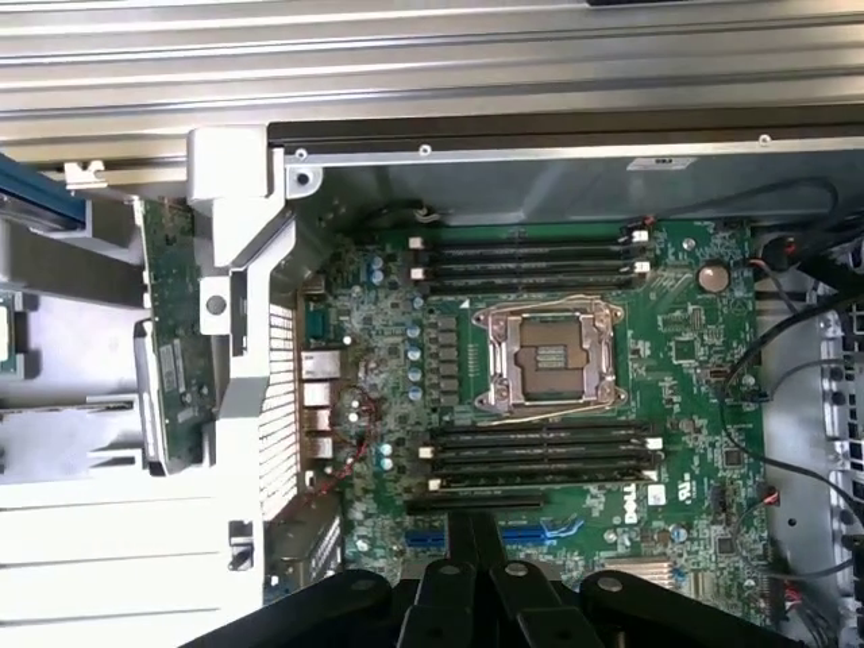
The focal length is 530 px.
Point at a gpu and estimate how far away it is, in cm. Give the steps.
Position in the image: (169, 338)
Edge pixels: (169, 205), (193, 463)
Size in pixels = √((193 − 169)² + (463 − 205)²) = 259 px
Physical size ≈ 15.7 cm
Depth = focal length × physical size / size in pixels = 530 × 15.7 / 259 = 32.1 cm
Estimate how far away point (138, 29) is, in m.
0.39
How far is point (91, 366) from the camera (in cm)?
37.1
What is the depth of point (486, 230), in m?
0.36
